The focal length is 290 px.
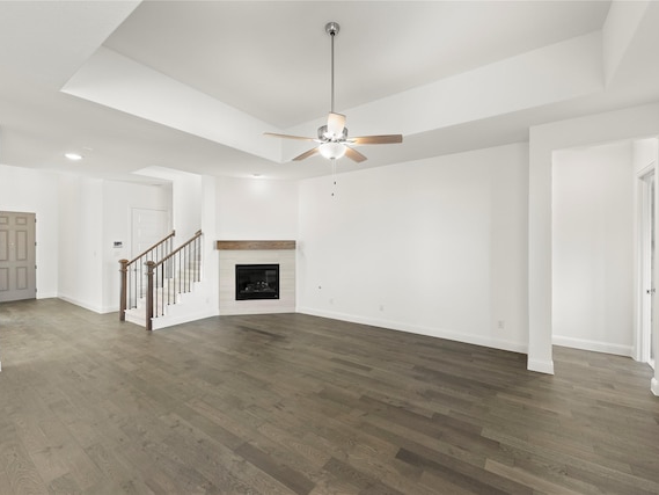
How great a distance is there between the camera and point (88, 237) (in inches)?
266

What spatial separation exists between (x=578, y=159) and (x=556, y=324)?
2367mm

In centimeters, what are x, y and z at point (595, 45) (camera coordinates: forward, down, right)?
(264, -182, 240)

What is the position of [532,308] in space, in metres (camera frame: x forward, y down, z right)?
(3.53, 0.74, 2.44)

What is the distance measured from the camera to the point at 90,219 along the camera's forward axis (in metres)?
6.69

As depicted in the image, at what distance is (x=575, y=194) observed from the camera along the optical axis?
414 cm

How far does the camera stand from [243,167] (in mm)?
5246

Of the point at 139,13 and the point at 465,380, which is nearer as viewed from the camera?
the point at 139,13

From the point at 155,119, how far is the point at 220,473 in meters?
3.40

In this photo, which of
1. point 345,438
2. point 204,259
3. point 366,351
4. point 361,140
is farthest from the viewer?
point 204,259

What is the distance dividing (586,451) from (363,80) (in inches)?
155

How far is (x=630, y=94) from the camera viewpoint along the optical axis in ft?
8.93

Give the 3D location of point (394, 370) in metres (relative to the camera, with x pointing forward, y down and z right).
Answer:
(3.47, 1.45, 0.77)

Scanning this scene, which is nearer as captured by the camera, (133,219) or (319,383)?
(319,383)

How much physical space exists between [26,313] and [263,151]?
6.19m

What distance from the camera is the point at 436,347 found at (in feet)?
14.0

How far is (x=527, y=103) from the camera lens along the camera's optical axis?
2.97m

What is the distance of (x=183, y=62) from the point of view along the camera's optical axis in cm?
309

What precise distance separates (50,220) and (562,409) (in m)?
11.2

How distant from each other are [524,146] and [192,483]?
196 inches

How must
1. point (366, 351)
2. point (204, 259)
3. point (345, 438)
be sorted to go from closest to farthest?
1. point (345, 438)
2. point (366, 351)
3. point (204, 259)

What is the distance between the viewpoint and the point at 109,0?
173 cm

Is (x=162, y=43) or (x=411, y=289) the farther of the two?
(x=411, y=289)
